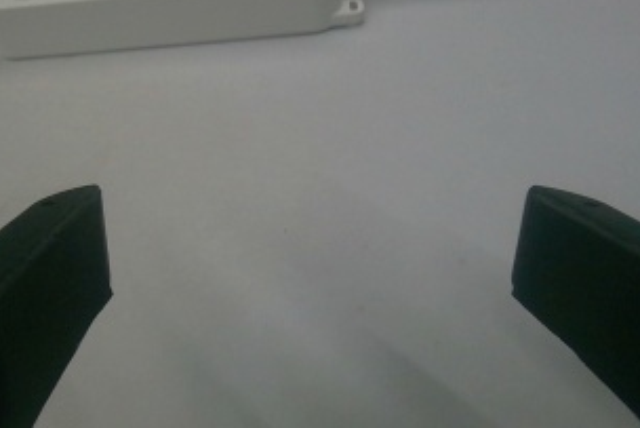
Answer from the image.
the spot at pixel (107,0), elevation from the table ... 3.0 centimetres
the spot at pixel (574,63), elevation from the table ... 0.0 centimetres
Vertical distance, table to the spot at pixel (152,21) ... 1.6 centimetres
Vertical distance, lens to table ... 12.6 centimetres
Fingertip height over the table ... 4.1 centimetres
